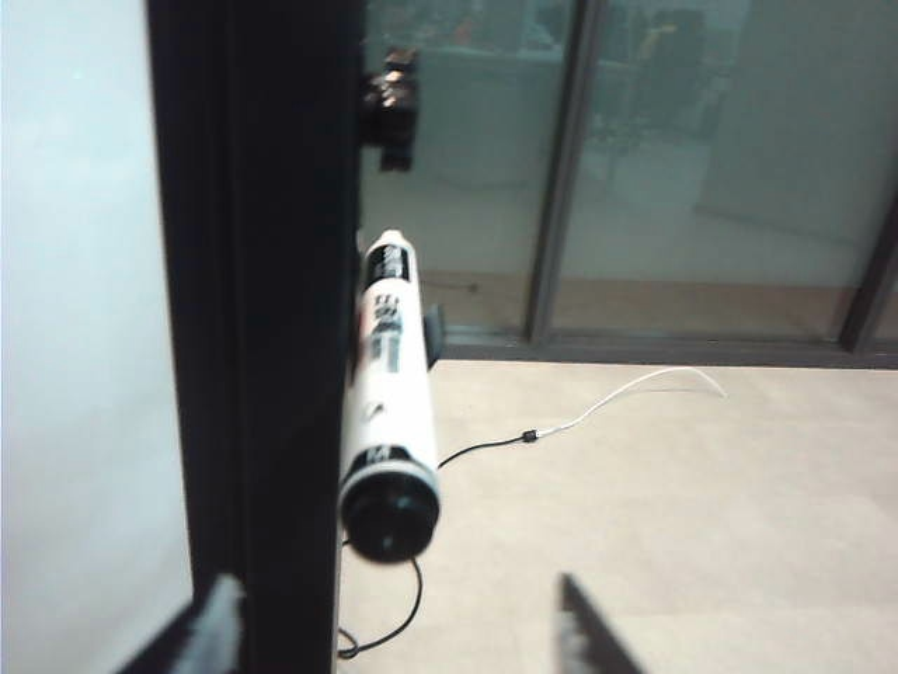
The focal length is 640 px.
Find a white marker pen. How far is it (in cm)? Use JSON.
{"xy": [390, 407], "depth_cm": 11.0}
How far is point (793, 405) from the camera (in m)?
1.83
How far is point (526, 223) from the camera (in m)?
1.70
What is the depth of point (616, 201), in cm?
169.0
